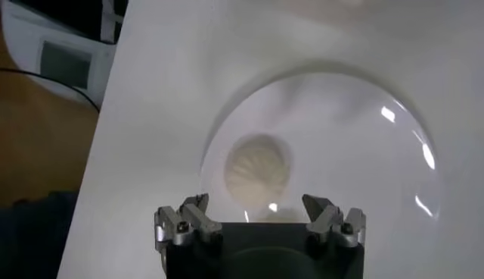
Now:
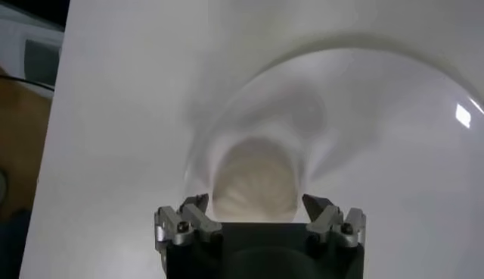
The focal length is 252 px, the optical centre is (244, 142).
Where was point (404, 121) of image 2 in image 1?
[362, 126]
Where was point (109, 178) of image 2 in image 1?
[142, 160]
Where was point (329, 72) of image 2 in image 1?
[310, 89]
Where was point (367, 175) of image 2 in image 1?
[336, 165]
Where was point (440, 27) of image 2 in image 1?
[390, 61]
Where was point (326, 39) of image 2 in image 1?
[309, 64]
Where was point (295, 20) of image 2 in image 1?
[288, 49]
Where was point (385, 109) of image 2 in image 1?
[349, 117]
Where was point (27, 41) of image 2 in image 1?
[45, 42]
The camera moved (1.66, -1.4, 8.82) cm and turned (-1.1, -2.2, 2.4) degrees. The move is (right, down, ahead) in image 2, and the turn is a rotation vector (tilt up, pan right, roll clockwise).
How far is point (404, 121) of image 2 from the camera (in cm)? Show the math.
Same point in image 1: (362, 126)
Lens distortion: small
Without the rotation = (362, 126) rotated by (1.1, 2.2, -2.4) degrees = (373, 116)
Parallax in x = 373 - 404 = -31 px
Pixels from centre = 373 - 244 = 129 px
Depth = (focal length · move right - pixels from centre · move ahead) / parallax = (252 · 1.66 - 129 · 8.82) / (-31) = (418.32 - 1137.78) / (-31) = -719.46 / (-31) = 23.2 cm
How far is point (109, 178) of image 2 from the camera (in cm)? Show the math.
Same point in image 1: (142, 160)
Lens distortion: small
Without the rotation = (142, 160) rotated by (1.1, 2.2, -2.4) degrees = (154, 159)
Parallax in x = 154 - 109 = 45 px
Pixels from centre = 154 - 244 = -90 px
Depth = (focal length · move right - pixels from centre · move ahead) / parallax = (252 · 1.66 - (-90) · 8.82) / 45 = (418.32 - (-793.8)) / 45 = 1212.12 / 45 = 26.9 cm
